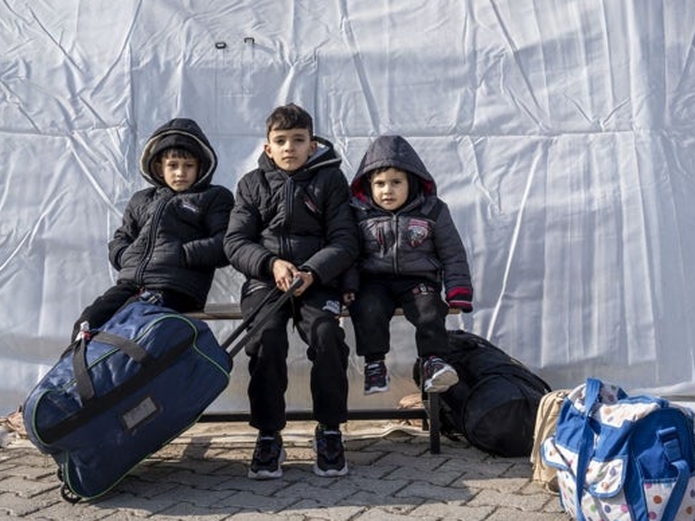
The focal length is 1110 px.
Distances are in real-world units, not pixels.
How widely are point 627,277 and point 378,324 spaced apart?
1.32 m

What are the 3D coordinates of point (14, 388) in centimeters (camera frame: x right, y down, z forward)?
(-145, 56, 482)

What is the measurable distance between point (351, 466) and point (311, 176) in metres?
1.13

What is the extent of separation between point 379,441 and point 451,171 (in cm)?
127

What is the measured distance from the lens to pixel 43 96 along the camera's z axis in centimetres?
497

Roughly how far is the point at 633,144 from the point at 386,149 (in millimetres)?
1230

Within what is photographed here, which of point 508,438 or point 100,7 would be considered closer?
point 508,438

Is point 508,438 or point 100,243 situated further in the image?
point 100,243

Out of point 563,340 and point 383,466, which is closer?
point 383,466

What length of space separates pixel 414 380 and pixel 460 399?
1.09 feet

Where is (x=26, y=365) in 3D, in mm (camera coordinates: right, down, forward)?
(-1412, 464, 4859)

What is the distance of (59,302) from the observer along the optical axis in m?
4.85

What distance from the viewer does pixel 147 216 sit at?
4529mm

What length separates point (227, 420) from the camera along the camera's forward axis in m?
4.24

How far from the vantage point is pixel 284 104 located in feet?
16.4

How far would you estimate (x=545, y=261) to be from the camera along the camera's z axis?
15.9 feet

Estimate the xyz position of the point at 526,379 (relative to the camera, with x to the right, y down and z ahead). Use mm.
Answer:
(689, 458, 4270)

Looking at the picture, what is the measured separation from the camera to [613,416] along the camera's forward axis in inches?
124

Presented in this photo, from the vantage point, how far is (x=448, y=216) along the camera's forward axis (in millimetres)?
4320

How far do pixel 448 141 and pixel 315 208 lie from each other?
37.7 inches

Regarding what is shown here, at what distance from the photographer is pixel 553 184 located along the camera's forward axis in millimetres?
4866
